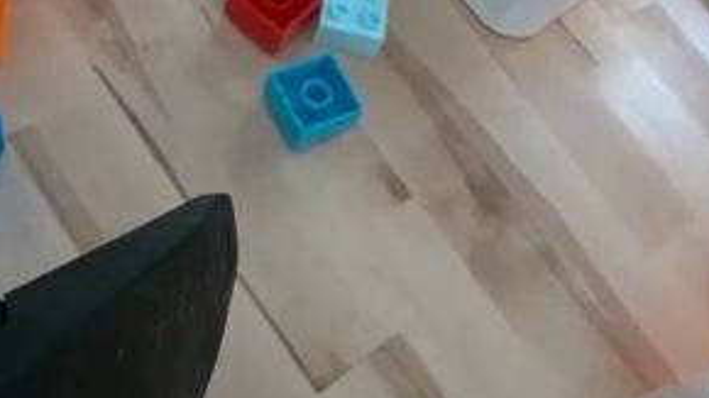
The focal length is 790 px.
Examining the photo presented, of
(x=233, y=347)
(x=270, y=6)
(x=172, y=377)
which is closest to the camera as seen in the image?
(x=172, y=377)

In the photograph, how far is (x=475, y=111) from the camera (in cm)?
40.0

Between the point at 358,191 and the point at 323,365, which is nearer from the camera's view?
the point at 323,365

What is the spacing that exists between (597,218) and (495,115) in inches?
2.92

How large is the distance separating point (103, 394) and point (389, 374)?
27.1 centimetres

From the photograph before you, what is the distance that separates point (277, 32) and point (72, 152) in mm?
98

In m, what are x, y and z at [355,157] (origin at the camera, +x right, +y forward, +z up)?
(0.002, 0.373, 0.020)

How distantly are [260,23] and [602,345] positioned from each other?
0.717 ft

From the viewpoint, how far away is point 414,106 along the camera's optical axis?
1.284 feet

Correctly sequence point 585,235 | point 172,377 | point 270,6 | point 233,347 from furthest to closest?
point 585,235
point 270,6
point 233,347
point 172,377

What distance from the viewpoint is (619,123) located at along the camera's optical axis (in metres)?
0.424

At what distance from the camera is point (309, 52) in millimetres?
383

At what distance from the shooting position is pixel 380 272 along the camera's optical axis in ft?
1.174

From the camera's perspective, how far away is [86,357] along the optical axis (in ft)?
0.254

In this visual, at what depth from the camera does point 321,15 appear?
14.64 inches

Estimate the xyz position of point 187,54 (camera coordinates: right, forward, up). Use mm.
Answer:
(-74, 368, 66)

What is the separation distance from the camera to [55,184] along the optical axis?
334mm

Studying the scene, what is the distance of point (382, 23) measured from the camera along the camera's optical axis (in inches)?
14.92

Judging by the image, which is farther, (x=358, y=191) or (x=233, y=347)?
(x=358, y=191)

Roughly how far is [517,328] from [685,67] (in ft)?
0.668

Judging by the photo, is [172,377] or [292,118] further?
[292,118]

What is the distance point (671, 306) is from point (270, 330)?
0.200 m

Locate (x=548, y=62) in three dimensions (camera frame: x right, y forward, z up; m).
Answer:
(0.107, 0.425, 0.075)
